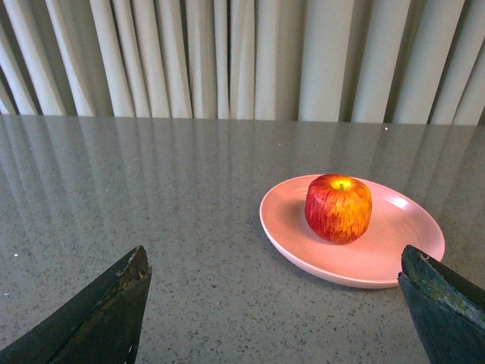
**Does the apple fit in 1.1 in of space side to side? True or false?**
false

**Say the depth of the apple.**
11.7 in

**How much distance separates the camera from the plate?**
12.6 in

